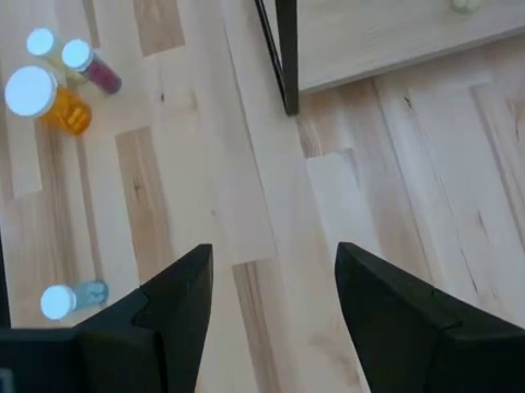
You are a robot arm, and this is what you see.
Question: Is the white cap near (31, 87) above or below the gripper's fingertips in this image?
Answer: Above

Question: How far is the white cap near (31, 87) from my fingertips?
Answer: Around 0.295 m

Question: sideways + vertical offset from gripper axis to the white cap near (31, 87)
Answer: 0.194 m to the left, 0.037 m up

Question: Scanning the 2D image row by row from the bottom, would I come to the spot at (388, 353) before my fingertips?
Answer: Yes

